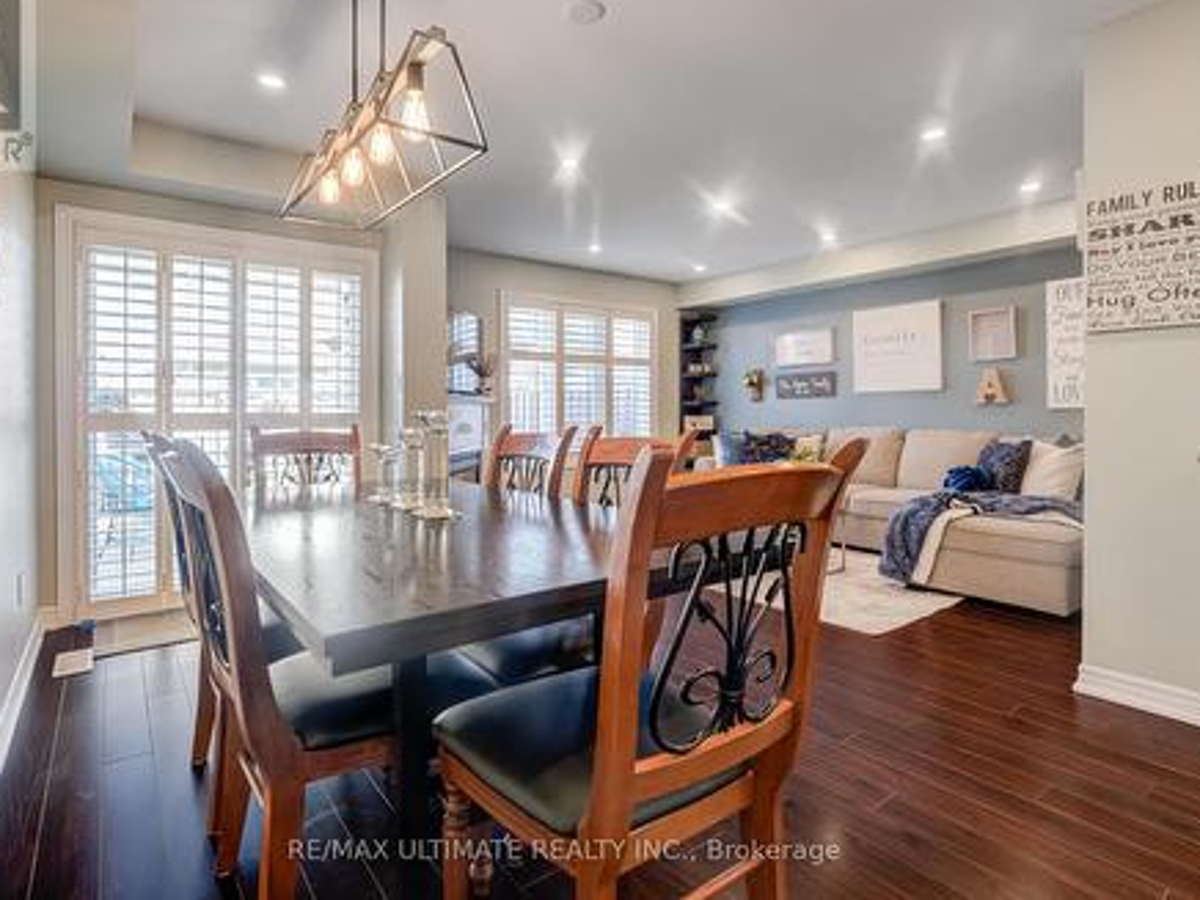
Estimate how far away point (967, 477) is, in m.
4.598
